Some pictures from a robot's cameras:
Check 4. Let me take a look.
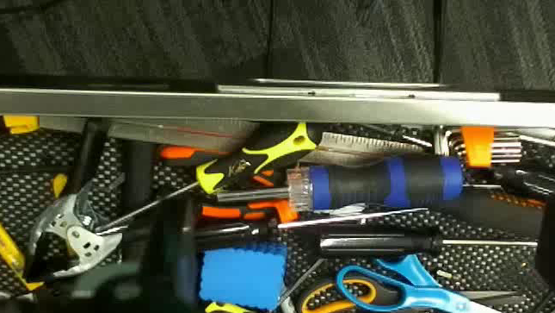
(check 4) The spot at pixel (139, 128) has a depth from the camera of 494 mm.
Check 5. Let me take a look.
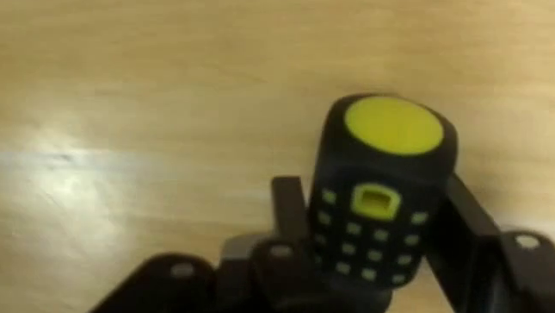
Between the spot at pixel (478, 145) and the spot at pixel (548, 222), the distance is 29 mm.
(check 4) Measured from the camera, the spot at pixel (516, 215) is 539 mm away.
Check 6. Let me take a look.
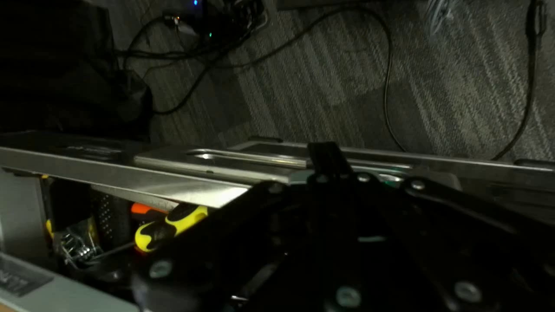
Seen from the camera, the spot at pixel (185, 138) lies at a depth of 1413 mm.
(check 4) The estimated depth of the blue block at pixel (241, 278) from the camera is 533 mm.
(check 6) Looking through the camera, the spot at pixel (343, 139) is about 1129 mm away.
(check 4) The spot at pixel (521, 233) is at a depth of 551 mm.
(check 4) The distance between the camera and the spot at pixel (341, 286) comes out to 555 mm.
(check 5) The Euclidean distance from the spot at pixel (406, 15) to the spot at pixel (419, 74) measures 15 mm.
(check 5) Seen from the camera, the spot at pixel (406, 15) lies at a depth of 158 mm.
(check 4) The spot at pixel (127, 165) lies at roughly 506 mm from the camera.
